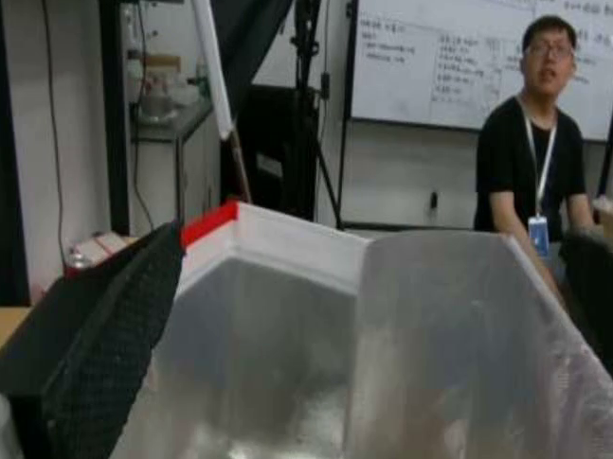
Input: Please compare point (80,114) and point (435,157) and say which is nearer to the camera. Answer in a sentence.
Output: Of point (80,114) and point (435,157), nearest the camera position is point (80,114).
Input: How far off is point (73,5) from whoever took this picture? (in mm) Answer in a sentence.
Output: The depth at point (73,5) is 1015 millimeters.
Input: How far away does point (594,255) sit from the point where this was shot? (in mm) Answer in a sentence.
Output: Point (594,255) appears at a camera distance of 107 millimeters.
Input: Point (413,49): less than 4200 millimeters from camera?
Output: Yes.
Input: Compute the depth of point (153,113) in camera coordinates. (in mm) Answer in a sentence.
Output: Measured from the camera, point (153,113) is 1776 millimeters away.
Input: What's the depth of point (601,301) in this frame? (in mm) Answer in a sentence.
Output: The distance from the camera to point (601,301) is 104 millimeters.
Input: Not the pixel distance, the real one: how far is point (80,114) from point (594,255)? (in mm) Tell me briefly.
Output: Straight-line distance, point (80,114) to point (594,255): 1144 millimeters.
